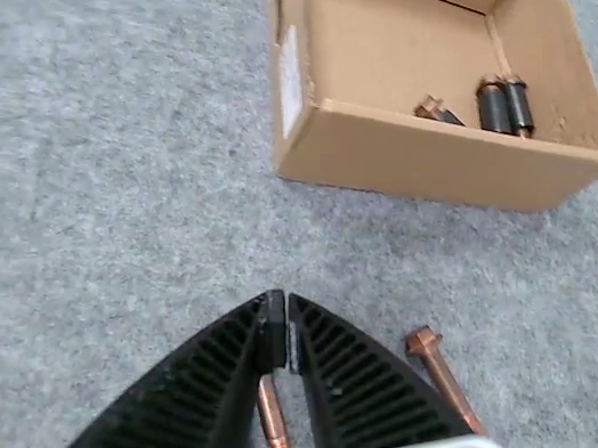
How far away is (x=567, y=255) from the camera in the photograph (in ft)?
1.073

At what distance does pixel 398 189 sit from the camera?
298 mm

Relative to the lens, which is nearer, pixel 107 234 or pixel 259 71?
pixel 107 234

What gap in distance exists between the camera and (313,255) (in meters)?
0.278

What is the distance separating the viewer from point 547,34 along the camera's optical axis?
0.348 metres

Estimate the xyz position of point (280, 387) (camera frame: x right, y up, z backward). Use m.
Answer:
(-0.009, -0.077, -0.244)

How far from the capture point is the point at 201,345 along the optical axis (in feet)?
0.357

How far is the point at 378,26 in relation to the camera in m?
0.364

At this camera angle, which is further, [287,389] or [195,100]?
[195,100]

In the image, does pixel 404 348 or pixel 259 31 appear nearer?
pixel 404 348

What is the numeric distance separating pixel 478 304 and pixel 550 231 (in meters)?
0.082

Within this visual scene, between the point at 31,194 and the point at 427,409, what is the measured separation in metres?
0.227

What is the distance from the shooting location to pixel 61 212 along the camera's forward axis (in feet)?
0.824

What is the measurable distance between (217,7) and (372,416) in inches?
11.99

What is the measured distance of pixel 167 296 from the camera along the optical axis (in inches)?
9.73

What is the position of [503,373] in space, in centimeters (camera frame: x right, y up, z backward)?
(11.0, -8.0, -27.8)

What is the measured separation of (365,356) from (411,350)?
0.170m

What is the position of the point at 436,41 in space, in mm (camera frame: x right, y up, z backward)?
(100, 133, -374)

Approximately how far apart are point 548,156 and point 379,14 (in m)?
0.172

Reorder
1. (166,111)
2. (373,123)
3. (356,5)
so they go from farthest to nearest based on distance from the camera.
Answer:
1. (356,5)
2. (166,111)
3. (373,123)

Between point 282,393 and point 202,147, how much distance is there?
0.137 metres

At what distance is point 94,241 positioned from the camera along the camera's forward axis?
0.817ft

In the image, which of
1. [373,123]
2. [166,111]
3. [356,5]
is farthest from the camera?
[356,5]
